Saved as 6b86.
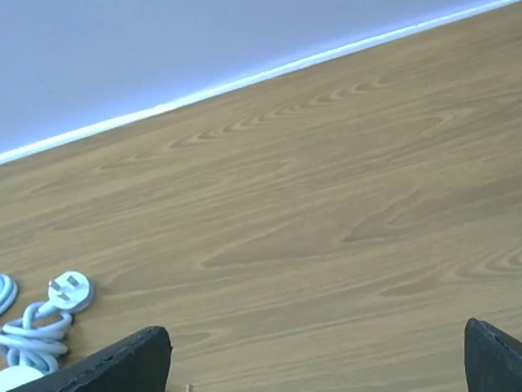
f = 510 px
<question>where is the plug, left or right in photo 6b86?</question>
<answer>left</answer>
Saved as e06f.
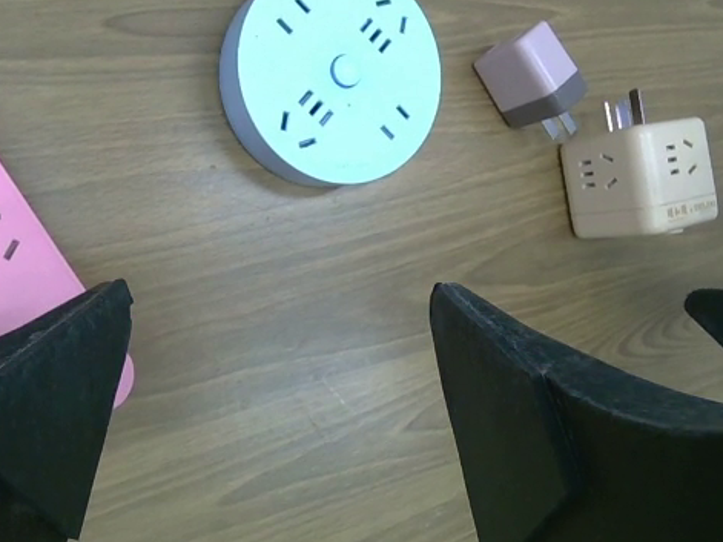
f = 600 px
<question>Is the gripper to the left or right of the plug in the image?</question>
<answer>left</answer>
